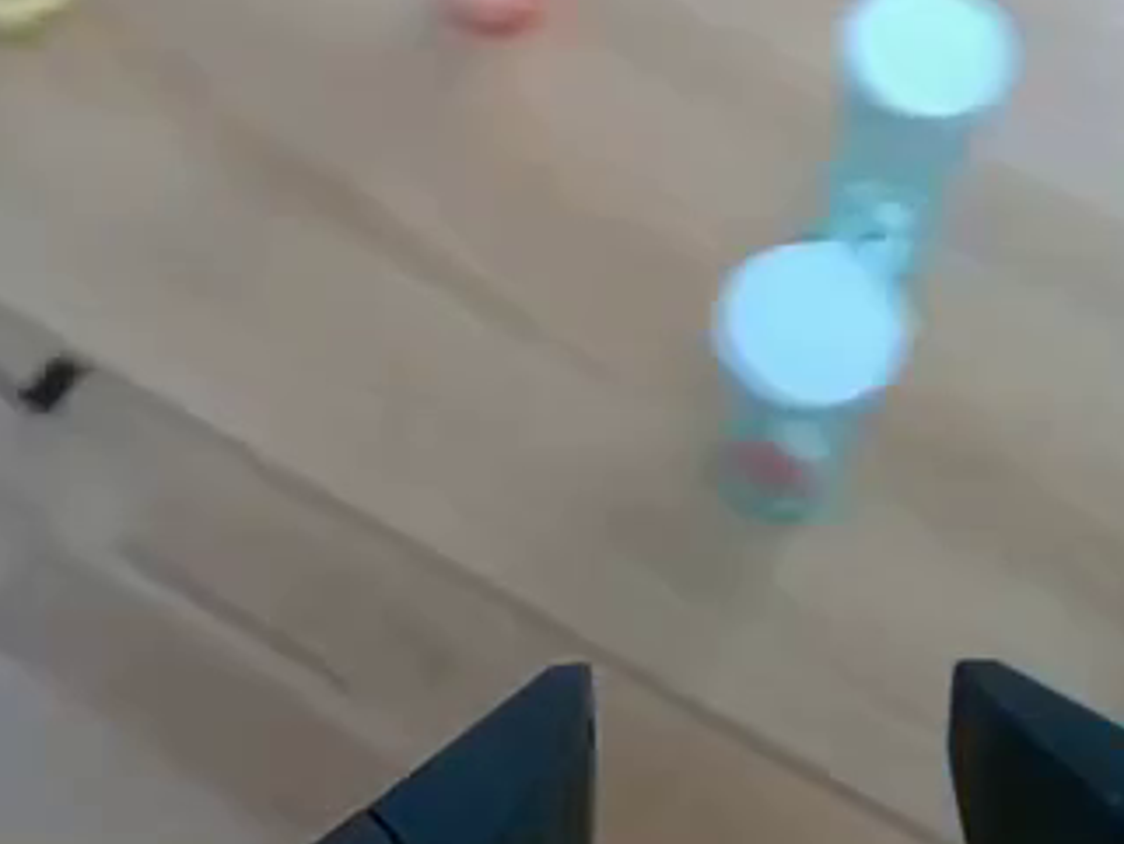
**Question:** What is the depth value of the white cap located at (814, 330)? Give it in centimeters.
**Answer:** 16.3

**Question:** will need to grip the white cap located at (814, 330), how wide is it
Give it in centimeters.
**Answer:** 2.6

